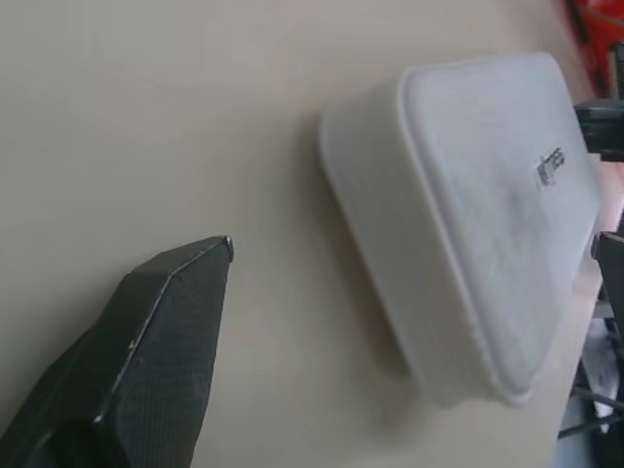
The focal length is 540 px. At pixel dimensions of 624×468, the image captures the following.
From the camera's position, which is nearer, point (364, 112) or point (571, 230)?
point (364, 112)

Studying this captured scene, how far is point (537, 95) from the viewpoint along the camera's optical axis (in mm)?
181

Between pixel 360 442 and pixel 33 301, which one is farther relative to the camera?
pixel 360 442

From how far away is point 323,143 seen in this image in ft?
0.407

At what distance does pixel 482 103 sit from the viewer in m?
0.136

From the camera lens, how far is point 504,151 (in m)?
0.138

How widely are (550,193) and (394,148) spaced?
79 mm

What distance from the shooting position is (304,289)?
0.126 meters

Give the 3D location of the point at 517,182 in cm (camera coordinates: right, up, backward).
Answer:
(5.6, 1.4, -14.1)

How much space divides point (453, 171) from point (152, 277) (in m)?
0.066

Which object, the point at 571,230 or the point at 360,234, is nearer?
the point at 360,234

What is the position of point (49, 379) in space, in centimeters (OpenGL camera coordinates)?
(-3.0, -1.7, -6.4)

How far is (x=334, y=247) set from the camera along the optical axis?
136 millimetres

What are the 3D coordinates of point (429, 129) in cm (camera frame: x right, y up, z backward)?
(2.4, 2.2, -10.9)

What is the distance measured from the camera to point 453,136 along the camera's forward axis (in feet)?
0.383

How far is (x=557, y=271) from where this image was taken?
0.152m

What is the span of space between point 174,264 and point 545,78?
16.9 centimetres

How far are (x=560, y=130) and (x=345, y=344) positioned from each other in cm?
12.4

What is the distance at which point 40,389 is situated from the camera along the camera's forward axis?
6.4 centimetres

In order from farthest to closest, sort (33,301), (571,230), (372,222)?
1. (571,230)
2. (372,222)
3. (33,301)

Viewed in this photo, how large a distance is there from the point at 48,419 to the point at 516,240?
0.108m

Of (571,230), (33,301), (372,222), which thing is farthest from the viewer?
(571,230)
